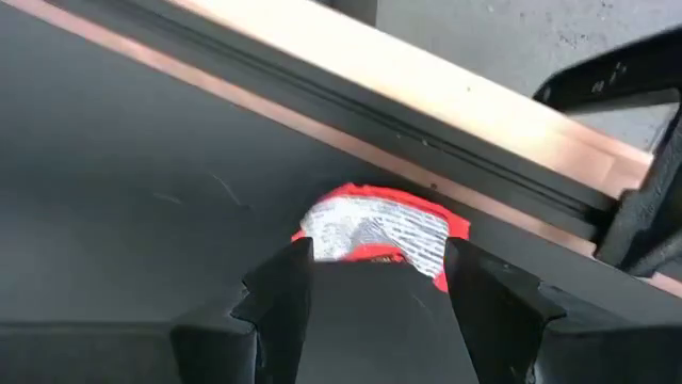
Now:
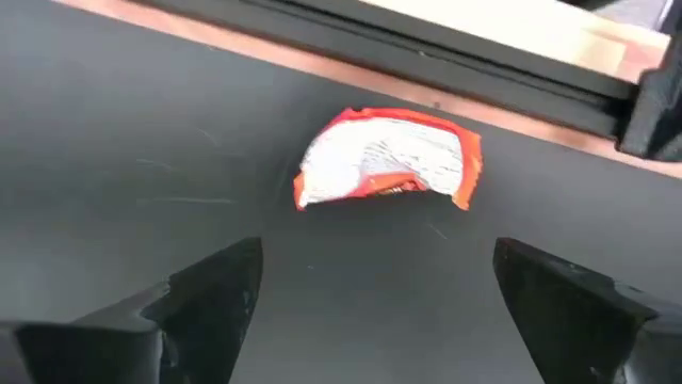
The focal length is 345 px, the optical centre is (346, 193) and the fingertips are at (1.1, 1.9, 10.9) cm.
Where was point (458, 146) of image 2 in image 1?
[446, 233]
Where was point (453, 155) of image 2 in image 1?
[439, 241]
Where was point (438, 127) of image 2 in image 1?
[430, 212]
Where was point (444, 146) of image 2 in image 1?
[433, 232]
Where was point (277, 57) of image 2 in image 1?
[301, 125]
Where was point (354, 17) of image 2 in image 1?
[364, 103]
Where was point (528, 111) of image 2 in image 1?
[518, 206]
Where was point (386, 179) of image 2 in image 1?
[377, 250]
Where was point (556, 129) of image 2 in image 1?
[543, 225]
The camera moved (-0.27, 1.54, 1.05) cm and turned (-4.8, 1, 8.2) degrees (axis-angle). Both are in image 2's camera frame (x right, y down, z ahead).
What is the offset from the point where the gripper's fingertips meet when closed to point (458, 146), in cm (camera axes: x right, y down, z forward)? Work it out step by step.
Same point in image 1: (446, 233)
Lens distortion: small
Without the rotation = (446, 233) rotated by (4.8, -1, -8.2) degrees = (442, 190)
Shift in y = 190 - 146 = 44 px
Pixels from centre = 190 - 193 = -3 px
Depth = (focal length * move down - pixels from centre * move ahead) / shift = (345 * 1.54 - (-3) * 1.05) / 44 = (531.3 - (-3.15)) / 44 = 534.45 / 44 = 12.1 cm
Right of the camera = (x - centre x) * depth / focal length = (458 - 346) * 12.1 / 345 = 3.9 cm
Down from the camera = (y - centre y) * depth / focal length = (146 - 193) * 12.1 / 345 = -1.6 cm
Offset = (right, down, depth) - fingertips = (3.9, -1.6, 12.1) - (1.1, 1.9, 10.9) = (2.8, -3.5, 1.2) cm
Between the fingers? no
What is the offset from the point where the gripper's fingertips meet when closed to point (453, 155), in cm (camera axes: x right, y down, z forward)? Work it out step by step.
Same point in image 1: (439, 241)
Lens distortion: small
Without the rotation = (439, 241) rotated by (4.8, -1, -8.2) degrees = (436, 199)
Shift in y = 199 - 155 = 44 px
Pixels from centre = 199 - 193 = 6 px
Depth = (focal length * move down - pixels from centre * move ahead) / shift = (345 * 1.54 - 6 * 1.05) / 44 = (531.3 - 6.3) / 44 = 525 / 44 = 11.9 cm
Right of the camera = (x - centre x) * depth / focal length = (453 - 346) * 11.9 / 345 = 3.7 cm
Down from the camera = (y - centre y) * depth / focal length = (155 - 193) * 11.9 / 345 = -1.3 cm
Offset = (right, down, depth) - fingertips = (3.7, -1.3, 11.9) - (1.1, 1.9, 10.9) = (2.6, -3.2, 1.0) cm
Between the fingers? no
